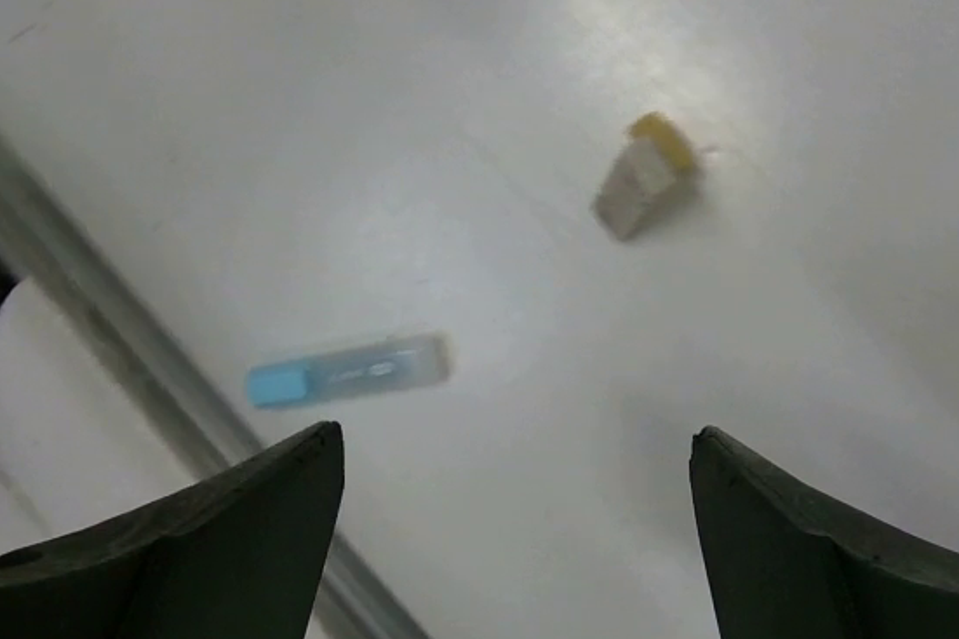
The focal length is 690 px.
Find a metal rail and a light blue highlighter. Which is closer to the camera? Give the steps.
Metal rail: pixel (16, 218), depth: about 42.8 cm
Light blue highlighter: pixel (395, 364), depth: about 33.5 cm
Comparison: 33.5 < 42.8
Closer to the camera: light blue highlighter
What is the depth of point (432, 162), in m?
0.319
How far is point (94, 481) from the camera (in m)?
0.439
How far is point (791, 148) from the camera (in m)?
0.265
